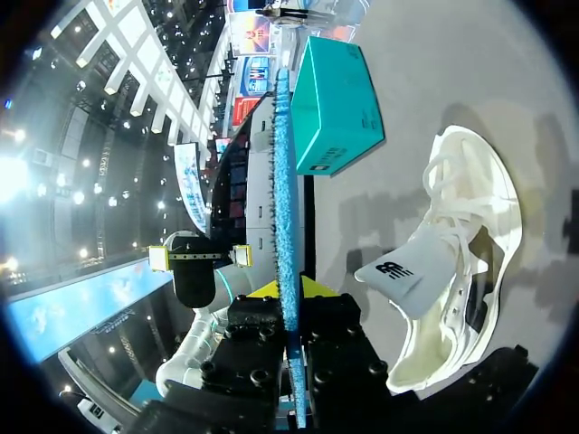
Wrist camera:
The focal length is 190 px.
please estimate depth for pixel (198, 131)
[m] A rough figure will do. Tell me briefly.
Depth: 6.4 metres.

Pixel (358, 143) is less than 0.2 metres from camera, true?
no

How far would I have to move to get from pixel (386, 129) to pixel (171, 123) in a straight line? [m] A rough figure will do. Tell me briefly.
Around 7.8 metres, point to point.

